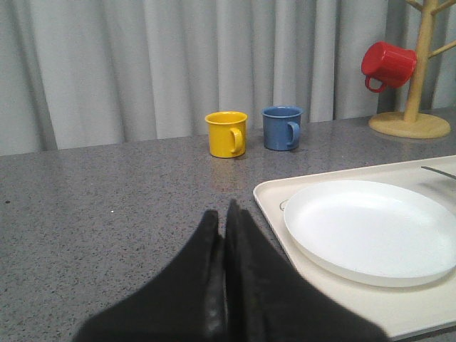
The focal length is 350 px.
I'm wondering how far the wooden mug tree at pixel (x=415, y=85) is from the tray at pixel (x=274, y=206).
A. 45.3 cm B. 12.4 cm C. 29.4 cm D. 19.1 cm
A.
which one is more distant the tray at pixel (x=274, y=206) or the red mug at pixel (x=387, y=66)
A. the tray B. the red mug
B.
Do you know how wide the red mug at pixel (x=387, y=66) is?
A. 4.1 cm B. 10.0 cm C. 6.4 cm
B.
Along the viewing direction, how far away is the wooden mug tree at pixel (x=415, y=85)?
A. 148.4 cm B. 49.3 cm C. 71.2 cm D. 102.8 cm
C.
